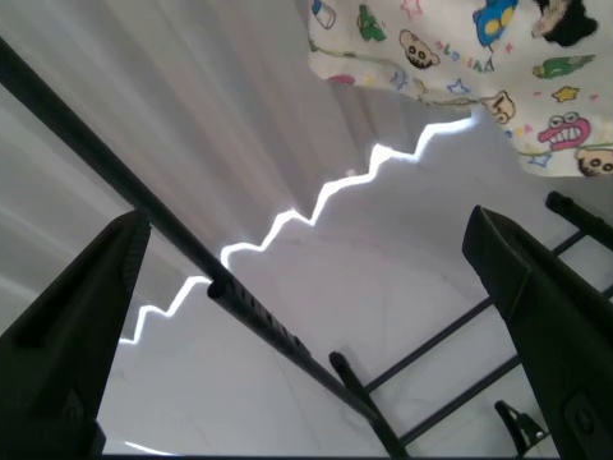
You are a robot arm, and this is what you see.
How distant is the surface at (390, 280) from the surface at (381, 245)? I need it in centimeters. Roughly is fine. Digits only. 11
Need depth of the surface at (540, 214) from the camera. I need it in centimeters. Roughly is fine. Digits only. 115
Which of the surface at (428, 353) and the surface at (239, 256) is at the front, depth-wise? surface at (428, 353)
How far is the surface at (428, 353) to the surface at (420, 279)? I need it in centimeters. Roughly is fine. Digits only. 20
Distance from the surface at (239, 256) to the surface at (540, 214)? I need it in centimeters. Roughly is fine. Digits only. 85
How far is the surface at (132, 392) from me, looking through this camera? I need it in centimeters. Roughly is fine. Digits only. 121
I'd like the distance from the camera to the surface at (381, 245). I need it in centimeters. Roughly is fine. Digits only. 123
